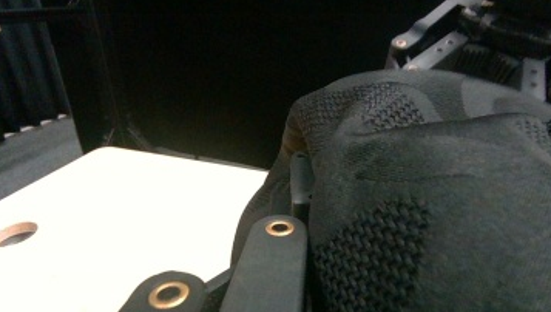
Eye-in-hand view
The fabric seen at (x=457, y=234) appears at a camera distance of 2.2 in.
In the real scene, the fabric seen at (x=457, y=234) and pixel (x=189, y=240) are separated by 15.8 in, point to point.
Looking through the camera, pixel (x=176, y=54) is about 38.9 in away.
The vector from pixel (x=142, y=235) to pixel (x=156, y=135) has a length of 30.4 in.
